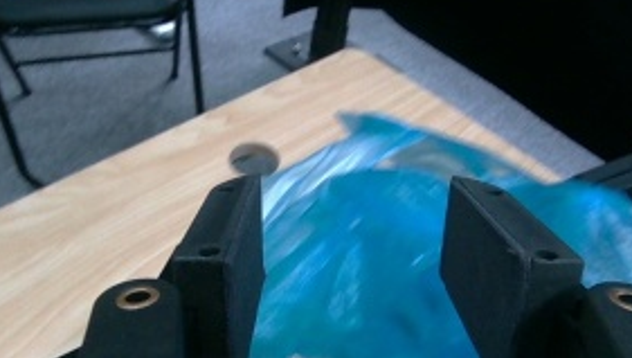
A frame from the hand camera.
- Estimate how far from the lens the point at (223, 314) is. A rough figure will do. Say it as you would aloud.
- three inches
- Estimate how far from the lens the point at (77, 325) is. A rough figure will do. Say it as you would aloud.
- fourteen inches
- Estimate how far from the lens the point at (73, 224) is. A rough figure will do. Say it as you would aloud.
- sixteen inches
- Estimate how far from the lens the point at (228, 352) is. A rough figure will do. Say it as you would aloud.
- three inches
